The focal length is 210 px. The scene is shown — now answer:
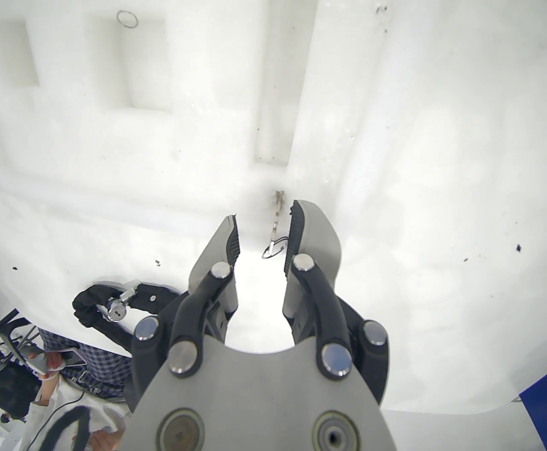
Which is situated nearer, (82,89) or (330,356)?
(330,356)

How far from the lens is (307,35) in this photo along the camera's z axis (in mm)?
100

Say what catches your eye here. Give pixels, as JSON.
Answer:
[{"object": "small ring", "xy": [128, 18]}, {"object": "small metal key", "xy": [275, 226]}]

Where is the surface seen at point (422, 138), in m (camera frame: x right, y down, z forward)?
(0.103, -0.052, 0.124)

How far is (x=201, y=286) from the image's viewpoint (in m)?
0.08

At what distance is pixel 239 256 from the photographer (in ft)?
0.68

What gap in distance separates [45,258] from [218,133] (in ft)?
1.15

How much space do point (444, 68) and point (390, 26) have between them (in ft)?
0.14

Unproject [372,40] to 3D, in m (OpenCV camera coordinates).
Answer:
(0.055, -0.089, 0.095)

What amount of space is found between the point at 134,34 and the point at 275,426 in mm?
186

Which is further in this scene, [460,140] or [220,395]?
[460,140]

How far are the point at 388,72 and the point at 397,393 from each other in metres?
0.42

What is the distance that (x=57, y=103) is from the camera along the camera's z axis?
0.442ft

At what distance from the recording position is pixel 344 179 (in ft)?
0.46

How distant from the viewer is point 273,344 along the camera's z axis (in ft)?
0.91

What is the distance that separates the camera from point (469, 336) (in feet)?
0.67

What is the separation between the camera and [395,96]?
0.11m

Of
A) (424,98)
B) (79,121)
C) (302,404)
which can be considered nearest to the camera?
(302,404)
